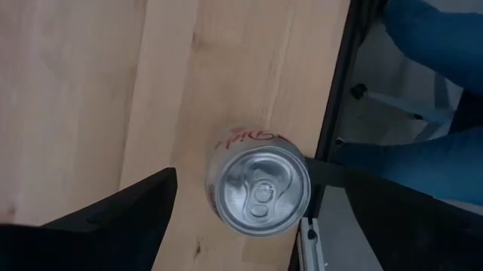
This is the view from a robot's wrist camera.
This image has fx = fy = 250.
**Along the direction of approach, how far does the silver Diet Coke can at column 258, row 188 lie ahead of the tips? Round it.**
About 3 cm

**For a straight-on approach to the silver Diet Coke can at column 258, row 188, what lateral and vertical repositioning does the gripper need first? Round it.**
Left by 0 cm; down by 2 cm

